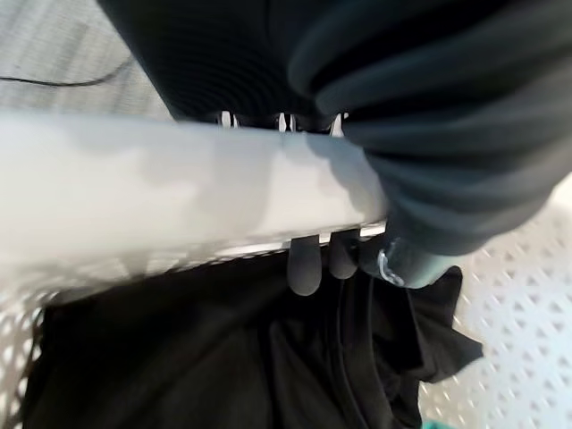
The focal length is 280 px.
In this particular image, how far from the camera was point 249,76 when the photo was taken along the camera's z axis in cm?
6.8

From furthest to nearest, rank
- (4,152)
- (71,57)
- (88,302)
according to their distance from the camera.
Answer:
(71,57) > (88,302) > (4,152)

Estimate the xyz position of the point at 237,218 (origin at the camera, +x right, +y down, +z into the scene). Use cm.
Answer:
(-1.5, -0.3, 7.4)

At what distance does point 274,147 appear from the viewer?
0.250 ft

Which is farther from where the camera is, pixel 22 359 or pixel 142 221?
pixel 22 359

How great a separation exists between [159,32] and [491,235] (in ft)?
0.27

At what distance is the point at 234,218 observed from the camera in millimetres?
74

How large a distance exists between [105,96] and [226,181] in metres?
0.69

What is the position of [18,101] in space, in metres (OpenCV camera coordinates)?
(-0.505, -0.240, 0.509)

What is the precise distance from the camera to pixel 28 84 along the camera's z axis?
520 millimetres

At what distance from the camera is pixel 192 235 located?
7.1 cm

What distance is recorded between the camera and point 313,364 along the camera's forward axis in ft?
0.56

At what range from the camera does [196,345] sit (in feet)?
0.46

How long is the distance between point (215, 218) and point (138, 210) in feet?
0.06

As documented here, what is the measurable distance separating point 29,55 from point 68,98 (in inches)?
3.84

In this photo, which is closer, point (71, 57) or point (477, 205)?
point (477, 205)

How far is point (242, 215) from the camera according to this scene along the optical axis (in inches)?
2.92

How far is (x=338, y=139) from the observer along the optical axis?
3.29 inches

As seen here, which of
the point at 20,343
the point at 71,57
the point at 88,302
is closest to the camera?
the point at 20,343

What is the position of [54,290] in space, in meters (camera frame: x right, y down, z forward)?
(-0.080, 0.020, 0.094)

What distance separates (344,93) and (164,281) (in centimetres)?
12.0

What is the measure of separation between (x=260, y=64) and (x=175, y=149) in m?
0.03
